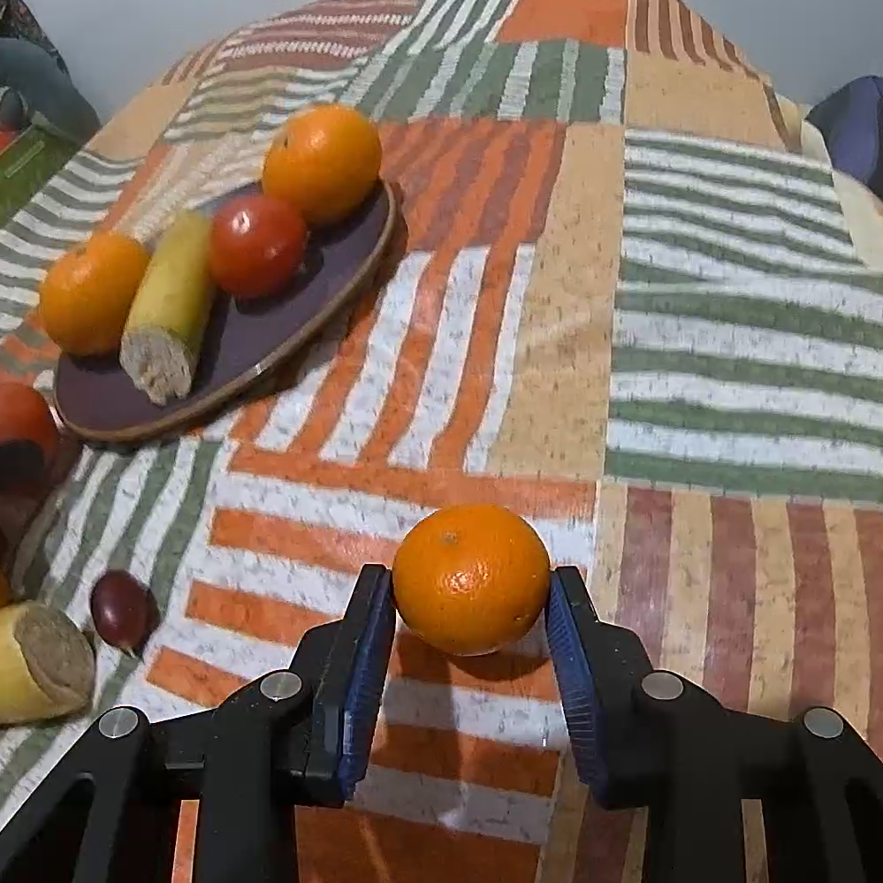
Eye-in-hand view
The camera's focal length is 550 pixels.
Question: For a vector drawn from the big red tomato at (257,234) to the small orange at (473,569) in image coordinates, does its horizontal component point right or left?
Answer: right

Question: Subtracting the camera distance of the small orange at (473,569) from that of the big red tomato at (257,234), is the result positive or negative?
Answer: positive

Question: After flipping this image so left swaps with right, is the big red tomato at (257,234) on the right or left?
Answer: right

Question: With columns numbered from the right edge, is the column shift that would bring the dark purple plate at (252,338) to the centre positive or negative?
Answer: negative

